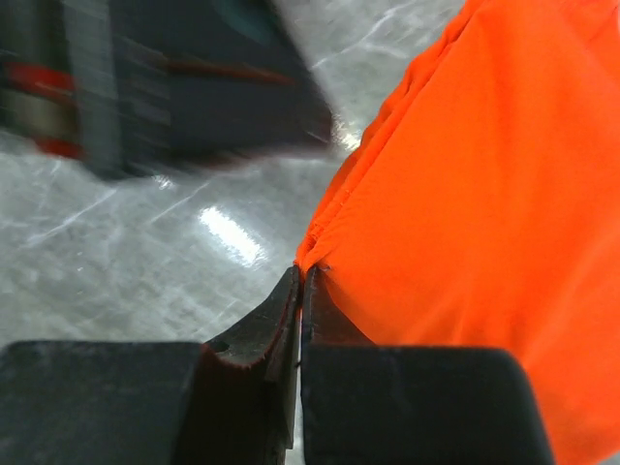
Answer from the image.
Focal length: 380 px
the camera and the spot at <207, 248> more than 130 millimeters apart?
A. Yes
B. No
A. Yes
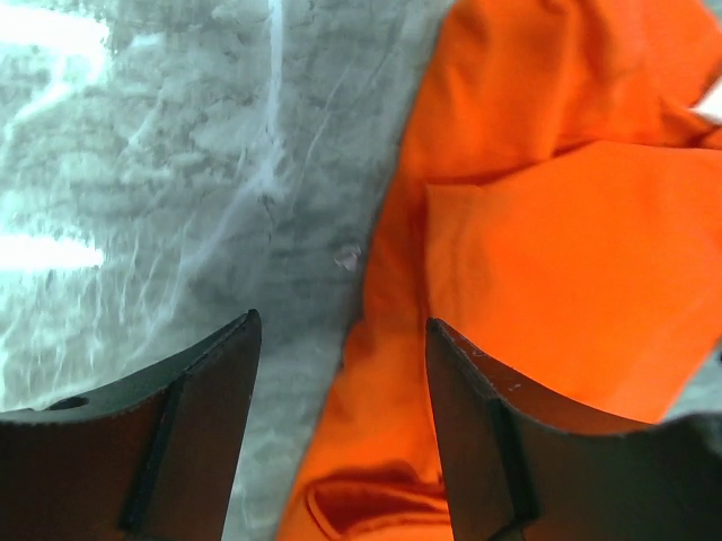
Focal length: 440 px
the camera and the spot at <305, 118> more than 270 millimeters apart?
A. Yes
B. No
B. No
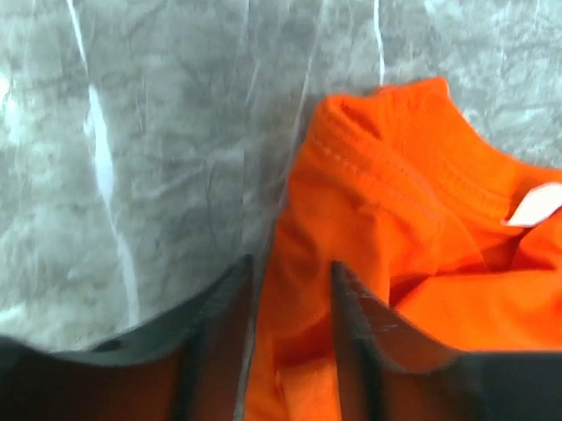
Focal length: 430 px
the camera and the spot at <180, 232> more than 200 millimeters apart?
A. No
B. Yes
A. No
